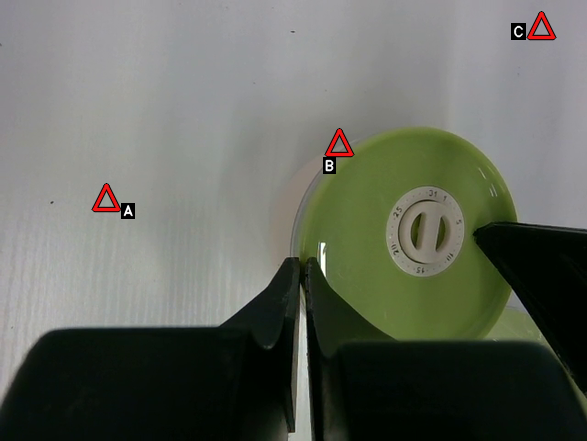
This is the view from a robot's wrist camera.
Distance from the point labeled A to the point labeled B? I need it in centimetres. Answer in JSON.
{"estimate_cm": 13.7}
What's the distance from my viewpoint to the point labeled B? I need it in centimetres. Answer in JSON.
{"estimate_cm": 22.3}
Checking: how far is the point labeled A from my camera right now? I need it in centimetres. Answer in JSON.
{"estimate_cm": 18.9}
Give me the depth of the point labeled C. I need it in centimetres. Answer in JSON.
{"estimate_cm": 25.9}
